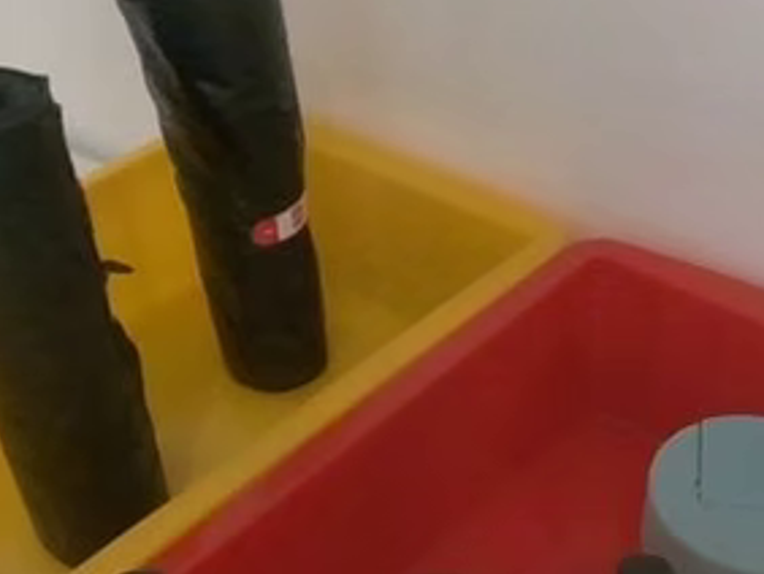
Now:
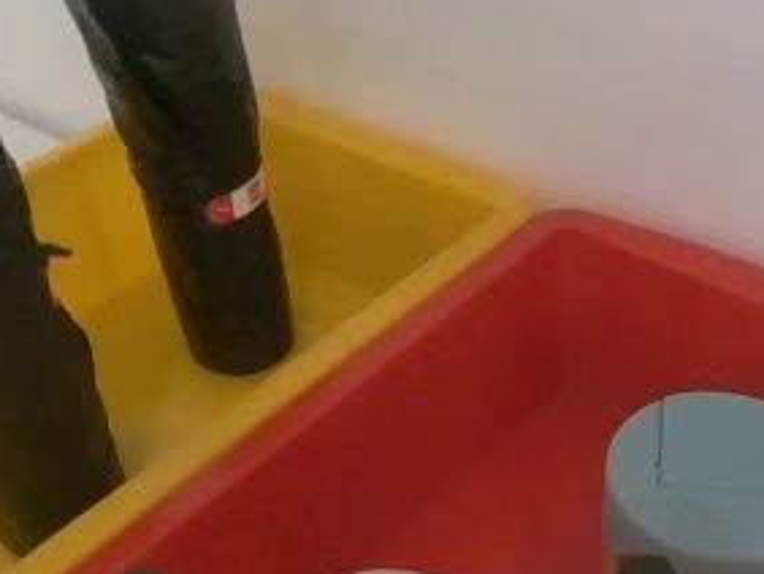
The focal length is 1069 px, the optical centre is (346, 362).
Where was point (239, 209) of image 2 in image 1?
[283, 232]
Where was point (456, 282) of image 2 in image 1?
[496, 306]
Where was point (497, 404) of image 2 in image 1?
[530, 425]
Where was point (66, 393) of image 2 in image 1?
[120, 405]
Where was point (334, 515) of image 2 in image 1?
[376, 528]
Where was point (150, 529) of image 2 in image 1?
[207, 536]
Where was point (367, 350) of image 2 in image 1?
[411, 369]
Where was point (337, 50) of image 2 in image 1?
[377, 79]
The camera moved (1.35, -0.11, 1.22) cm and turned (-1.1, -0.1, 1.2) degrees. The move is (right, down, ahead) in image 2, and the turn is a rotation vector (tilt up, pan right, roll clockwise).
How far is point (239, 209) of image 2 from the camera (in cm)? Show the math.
Match in image 1: (283, 232)
Lens distortion: small
Corrected for the turn = (283, 232) rotated by (1.1, 0.1, -1.2) degrees = (282, 212)
Disparity in x = 282 - 239 = 43 px
Pixels from centre = 282 - 346 = -64 px
Depth = (focal length × move right - pixels from centre × move ahead) / disparity = (1069 × 1.35 - (-64) × 1.22) / 43 = (1443.15 - (-78.08)) / 43 = 1521.23 / 43 = 35.4 cm
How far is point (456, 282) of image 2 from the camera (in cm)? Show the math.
Match in image 1: (496, 306)
Lens distortion: small
Corrected for the turn = (496, 306) rotated by (1.1, 0.1, -1.2) degrees = (497, 282)
Disparity in x = 497 - 456 = 41 px
Pixels from centre = 497 - 346 = 151 px
Depth = (focal length × move right - pixels from centre × move ahead) / disparity = (1069 × 1.35 - 151 × 1.22) / 41 = (1443.15 - 184.22) / 41 = 1258.93 / 41 = 30.7 cm
